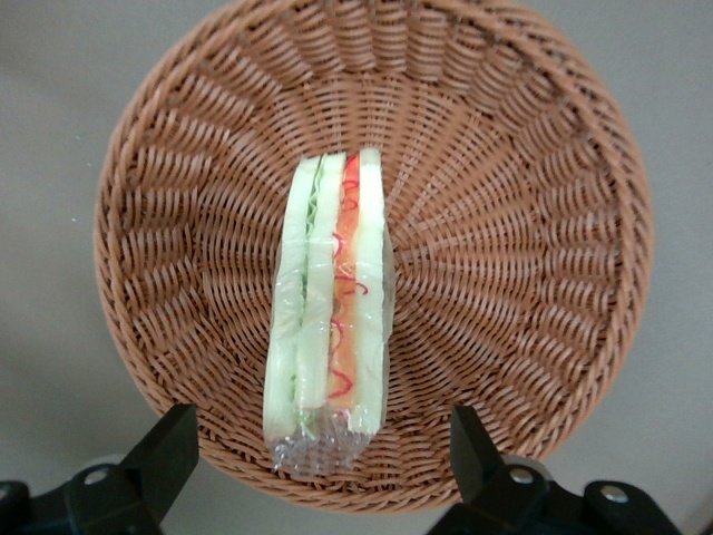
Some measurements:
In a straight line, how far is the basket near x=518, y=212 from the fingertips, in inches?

about 7 in

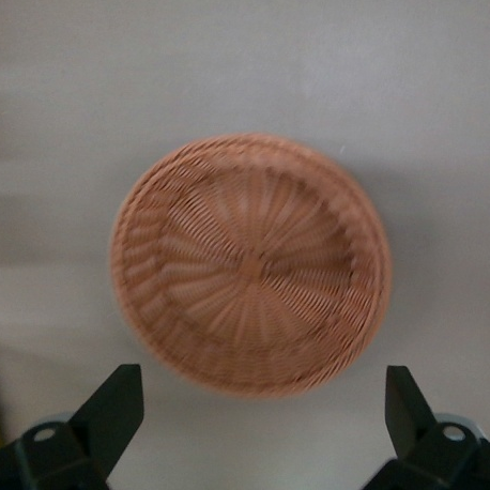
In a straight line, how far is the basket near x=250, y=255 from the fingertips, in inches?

about 12 in

